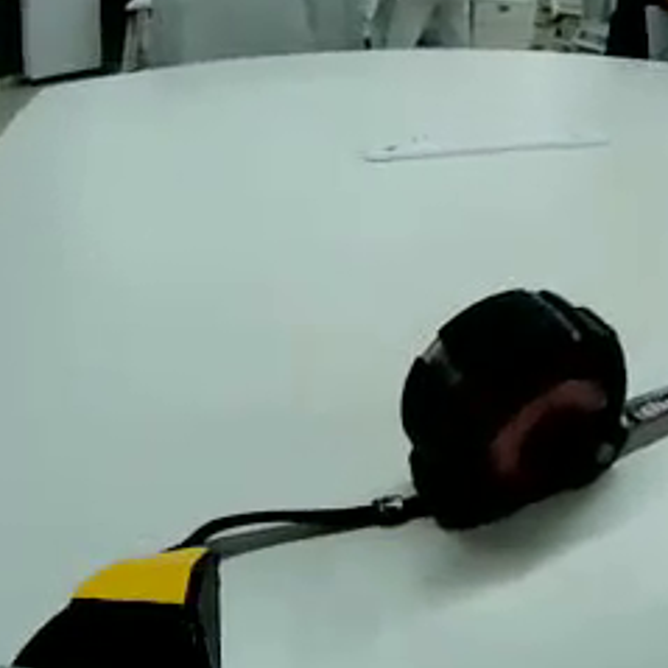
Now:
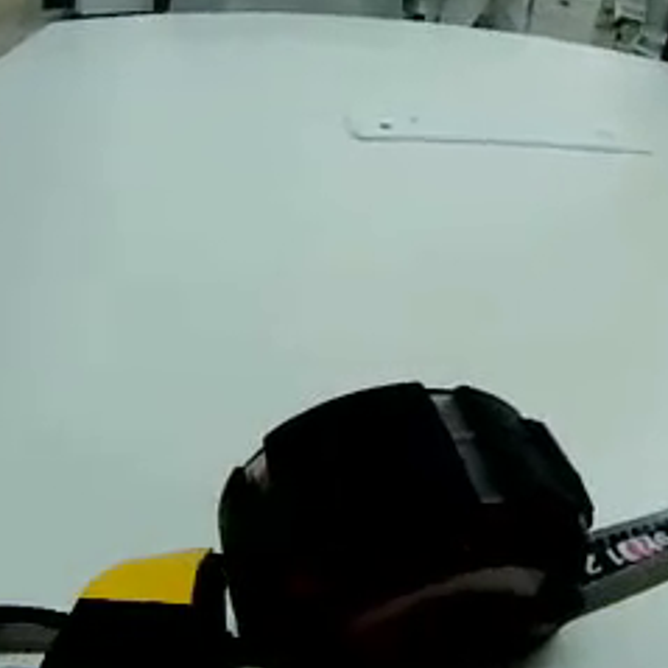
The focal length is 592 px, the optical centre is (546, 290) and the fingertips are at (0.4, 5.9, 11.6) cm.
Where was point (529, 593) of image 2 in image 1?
[595, 412]
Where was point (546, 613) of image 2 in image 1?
[608, 433]
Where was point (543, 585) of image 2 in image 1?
[607, 407]
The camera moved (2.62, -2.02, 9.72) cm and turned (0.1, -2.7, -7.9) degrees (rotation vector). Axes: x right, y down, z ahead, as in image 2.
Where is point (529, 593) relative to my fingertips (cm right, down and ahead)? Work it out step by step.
Match in image 1: (595, 412)
Lens distortion: too large to triangulate
Depth by eye ~ 12.2 cm
Right of the camera ~ -0.4 cm
Down from the camera ~ 6.9 cm
From the fingertips = (right, down, depth) - fingertips = (-0.4, 6.9, 12.2) - (0.4, 5.9, 11.6) = (-0.8, 1.0, 0.6) cm
Would the fingertips close on that exact spot? maybe
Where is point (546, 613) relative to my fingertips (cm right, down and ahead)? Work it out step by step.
Match in image 1: (608, 433)
Lens distortion: too large to triangulate
Depth by eye ~ 13.7 cm
Right of the camera ~ 0.0 cm
Down from the camera ~ 8.4 cm
From the fingertips = (right, down, depth) - fingertips = (0.0, 8.4, 13.7) - (0.4, 5.9, 11.6) = (-0.4, 2.5, 2.1) cm
Would the fingertips close on that exact spot? no
